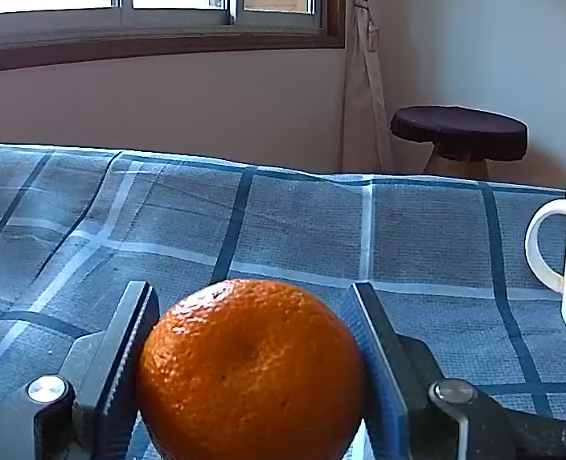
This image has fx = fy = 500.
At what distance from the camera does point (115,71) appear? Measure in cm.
137.4 cm
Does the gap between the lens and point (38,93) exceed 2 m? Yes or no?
no
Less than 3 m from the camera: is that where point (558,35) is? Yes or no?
yes
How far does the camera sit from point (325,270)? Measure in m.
0.362 m
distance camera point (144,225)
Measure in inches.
15.2 in
